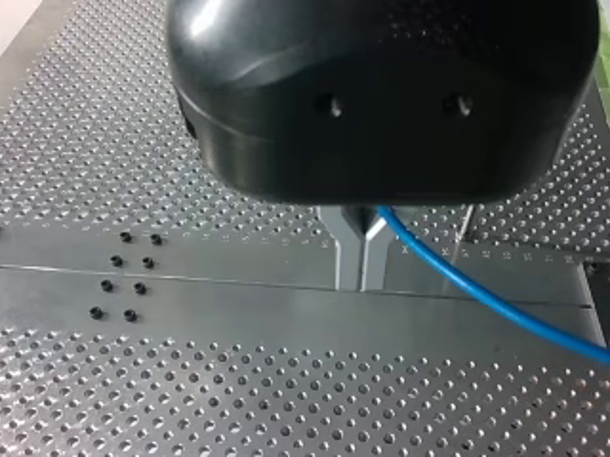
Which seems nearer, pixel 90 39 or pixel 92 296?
pixel 92 296

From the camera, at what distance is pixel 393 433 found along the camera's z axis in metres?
0.444

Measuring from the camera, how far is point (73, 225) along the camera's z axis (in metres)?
0.590

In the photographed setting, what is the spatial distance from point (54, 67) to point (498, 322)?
2.097 feet

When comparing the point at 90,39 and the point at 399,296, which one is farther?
the point at 90,39

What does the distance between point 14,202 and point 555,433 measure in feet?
1.821

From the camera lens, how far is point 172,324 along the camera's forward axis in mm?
511

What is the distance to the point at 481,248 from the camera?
0.572 m

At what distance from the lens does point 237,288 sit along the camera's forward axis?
1.764ft

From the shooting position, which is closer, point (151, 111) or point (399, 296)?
point (399, 296)

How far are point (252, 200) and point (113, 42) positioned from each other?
370mm

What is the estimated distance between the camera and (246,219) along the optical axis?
23.49 inches

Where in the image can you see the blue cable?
(500,305)

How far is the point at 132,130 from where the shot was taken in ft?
2.272

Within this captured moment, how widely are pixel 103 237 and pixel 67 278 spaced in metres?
0.057

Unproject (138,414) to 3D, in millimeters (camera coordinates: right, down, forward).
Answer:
(-131, 146, 455)

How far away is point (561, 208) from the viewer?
1.997 feet

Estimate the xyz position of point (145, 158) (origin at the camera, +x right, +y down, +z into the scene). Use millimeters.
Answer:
(-178, -78, 658)
